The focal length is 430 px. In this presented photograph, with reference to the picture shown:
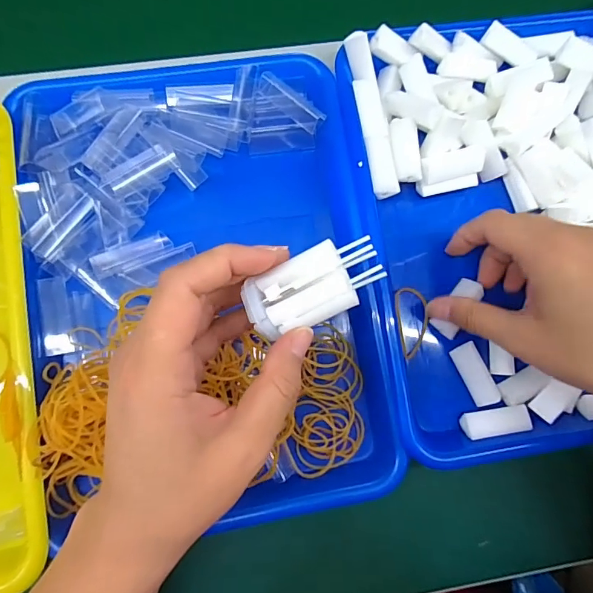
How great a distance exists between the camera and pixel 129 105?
1.034 ft

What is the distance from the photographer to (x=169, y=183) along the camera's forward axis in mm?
334

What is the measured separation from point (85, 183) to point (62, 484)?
209 mm

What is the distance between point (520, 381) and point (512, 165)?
0.166 metres

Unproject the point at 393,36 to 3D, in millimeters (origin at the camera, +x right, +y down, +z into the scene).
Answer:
(75, -200, 323)

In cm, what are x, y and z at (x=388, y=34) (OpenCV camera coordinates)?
(7.1, -20.0, 32.1)

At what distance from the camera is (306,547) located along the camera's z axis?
0.312 m

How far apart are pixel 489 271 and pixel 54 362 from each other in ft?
1.052

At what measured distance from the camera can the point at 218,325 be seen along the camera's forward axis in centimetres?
25.8

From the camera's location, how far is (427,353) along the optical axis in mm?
323

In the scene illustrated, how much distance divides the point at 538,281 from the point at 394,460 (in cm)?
15.1

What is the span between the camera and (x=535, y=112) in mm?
323

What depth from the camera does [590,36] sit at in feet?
1.142

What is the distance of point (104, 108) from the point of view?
1.020ft

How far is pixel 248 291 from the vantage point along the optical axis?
9.00 inches

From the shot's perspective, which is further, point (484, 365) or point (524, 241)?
point (484, 365)

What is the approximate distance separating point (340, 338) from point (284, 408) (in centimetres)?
11.8

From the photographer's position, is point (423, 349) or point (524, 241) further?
point (423, 349)

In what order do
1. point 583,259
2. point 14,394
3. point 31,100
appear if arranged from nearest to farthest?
point 583,259, point 14,394, point 31,100

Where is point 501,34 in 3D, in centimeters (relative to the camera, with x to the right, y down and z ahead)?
(16.2, -20.7, 33.0)

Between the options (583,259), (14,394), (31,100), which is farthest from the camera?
(31,100)

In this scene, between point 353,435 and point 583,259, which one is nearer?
point 583,259

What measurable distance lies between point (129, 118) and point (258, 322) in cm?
20.0
